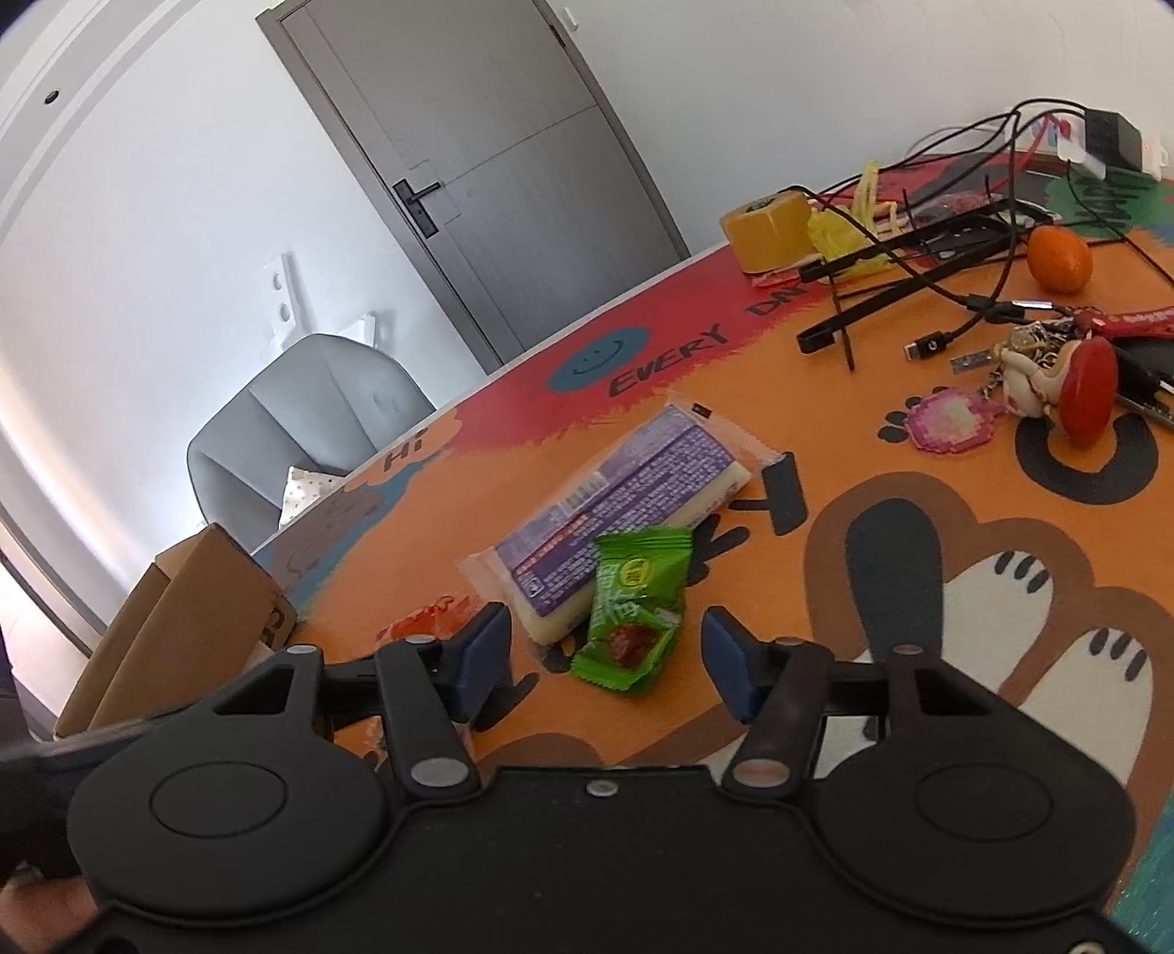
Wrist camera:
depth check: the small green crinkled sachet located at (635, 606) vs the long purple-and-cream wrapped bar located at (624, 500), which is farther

The long purple-and-cream wrapped bar

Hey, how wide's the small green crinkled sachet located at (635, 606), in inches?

Roughly 1.3 in

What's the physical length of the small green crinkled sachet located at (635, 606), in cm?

Roughly 6.1 cm

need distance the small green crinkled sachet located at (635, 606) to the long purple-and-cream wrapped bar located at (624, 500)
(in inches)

Roughly 2.1 in

